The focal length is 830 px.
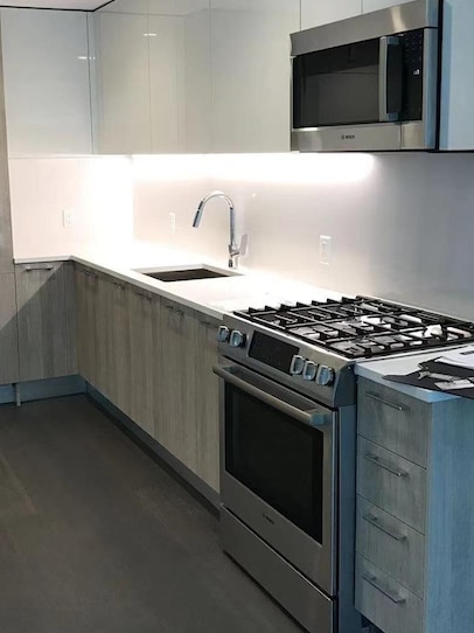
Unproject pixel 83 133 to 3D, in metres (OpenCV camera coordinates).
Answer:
(-0.99, -1.18, 5.28)

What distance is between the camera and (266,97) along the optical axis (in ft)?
11.0

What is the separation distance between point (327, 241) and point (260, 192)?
61 centimetres

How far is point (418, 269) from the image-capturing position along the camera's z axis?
306 centimetres

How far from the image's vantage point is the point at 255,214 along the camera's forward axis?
4101 millimetres

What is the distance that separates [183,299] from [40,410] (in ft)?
6.62

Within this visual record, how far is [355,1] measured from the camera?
2.79 metres

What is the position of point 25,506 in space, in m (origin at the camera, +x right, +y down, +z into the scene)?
(-0.95, 0.85, 3.69)

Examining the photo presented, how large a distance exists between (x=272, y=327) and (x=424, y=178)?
775 millimetres

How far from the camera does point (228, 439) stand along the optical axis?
315cm

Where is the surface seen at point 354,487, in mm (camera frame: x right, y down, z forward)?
(348, 509, 2521)

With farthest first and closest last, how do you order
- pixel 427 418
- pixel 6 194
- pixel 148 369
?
pixel 6 194 → pixel 148 369 → pixel 427 418

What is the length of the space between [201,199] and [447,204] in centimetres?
196

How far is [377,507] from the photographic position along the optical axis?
8.01 ft

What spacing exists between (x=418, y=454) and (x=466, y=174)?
1.05m

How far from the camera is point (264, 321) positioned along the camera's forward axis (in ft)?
9.55

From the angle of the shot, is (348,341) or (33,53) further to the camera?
(33,53)

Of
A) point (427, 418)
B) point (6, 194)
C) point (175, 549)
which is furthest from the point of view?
point (6, 194)

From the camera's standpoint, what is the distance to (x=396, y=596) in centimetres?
238

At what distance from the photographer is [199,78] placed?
390cm

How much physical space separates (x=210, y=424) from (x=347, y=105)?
1373mm

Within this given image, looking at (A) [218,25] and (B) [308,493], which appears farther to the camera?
(A) [218,25]

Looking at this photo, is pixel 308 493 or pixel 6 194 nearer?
pixel 308 493
